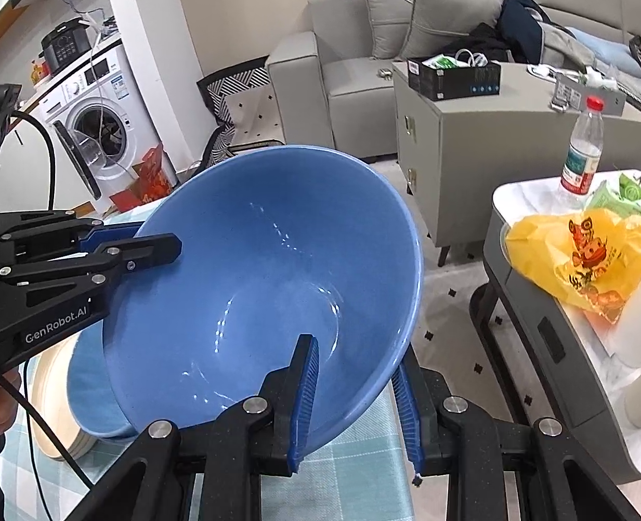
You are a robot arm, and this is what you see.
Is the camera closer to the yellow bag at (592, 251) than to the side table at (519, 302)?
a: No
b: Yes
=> b
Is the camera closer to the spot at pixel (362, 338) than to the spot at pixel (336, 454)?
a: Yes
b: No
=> a
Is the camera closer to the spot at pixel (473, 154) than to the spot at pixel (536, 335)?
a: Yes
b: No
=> b
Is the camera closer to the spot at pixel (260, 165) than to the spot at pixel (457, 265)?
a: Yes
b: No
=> a
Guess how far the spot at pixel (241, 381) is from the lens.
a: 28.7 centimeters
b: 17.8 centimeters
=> b
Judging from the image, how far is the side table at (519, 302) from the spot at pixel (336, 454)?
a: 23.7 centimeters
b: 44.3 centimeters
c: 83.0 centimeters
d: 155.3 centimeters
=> b
